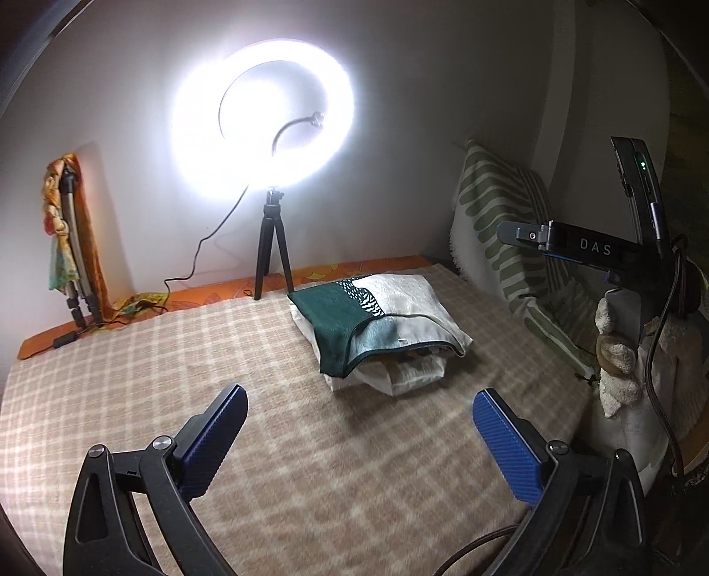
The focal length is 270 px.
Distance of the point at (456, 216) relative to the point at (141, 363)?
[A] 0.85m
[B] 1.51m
[A] 0.85m
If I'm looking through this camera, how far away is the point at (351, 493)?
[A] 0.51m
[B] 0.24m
[B] 0.24m
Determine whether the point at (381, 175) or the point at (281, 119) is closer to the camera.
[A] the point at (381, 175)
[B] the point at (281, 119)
[B] the point at (281, 119)
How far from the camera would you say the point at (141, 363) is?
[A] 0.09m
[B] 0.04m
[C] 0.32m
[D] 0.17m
[C] 0.32m
